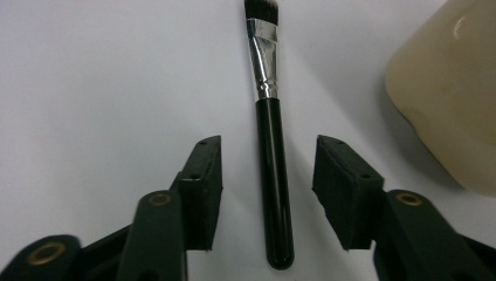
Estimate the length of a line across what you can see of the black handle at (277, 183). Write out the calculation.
True size ~ 1.0 cm
Edges: (262, 184), (286, 183)
Size in the image = sqrt((286 - 262)**2 + (184 - 183)**2) = 24 px
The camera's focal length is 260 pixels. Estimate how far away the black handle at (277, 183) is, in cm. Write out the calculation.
Distance = focal length * true size / size in the image = 260 * 1.0 / 24 = 10.8 cm
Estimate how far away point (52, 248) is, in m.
0.05
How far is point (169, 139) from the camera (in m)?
0.12
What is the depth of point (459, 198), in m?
0.12
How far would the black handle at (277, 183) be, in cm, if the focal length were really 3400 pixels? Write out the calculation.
Distance = focal length * true size / size in the image = 3400 * 1.0 / 24 = 141.7 cm
